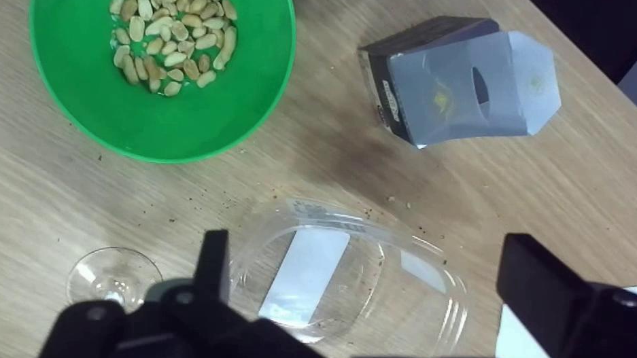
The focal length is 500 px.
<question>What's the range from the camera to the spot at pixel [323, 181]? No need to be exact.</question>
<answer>It's about 41 cm away.</answer>
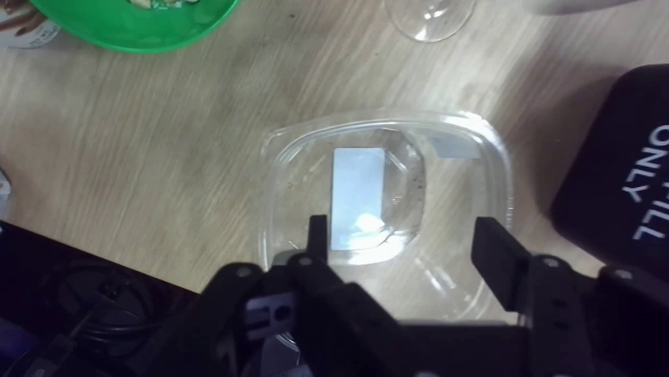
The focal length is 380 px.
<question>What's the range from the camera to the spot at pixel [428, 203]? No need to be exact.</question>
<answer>It's about 37 cm away.</answer>
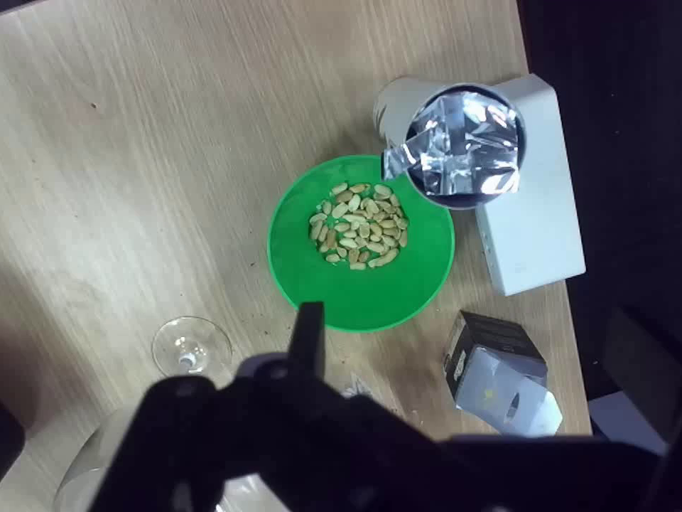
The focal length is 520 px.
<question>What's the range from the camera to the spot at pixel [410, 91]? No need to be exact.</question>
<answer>It's about 37 cm away.</answer>
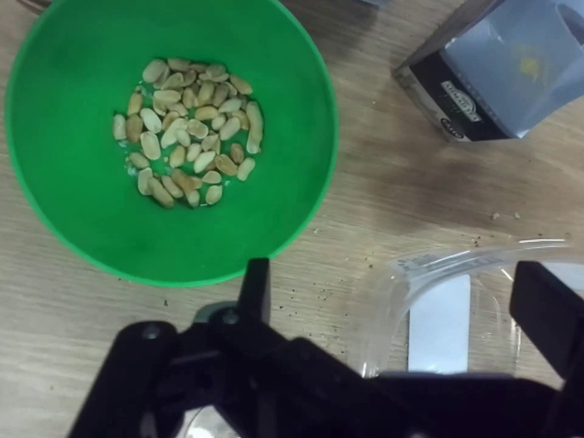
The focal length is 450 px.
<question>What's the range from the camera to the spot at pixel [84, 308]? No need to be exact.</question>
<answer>It's about 28 cm away.</answer>
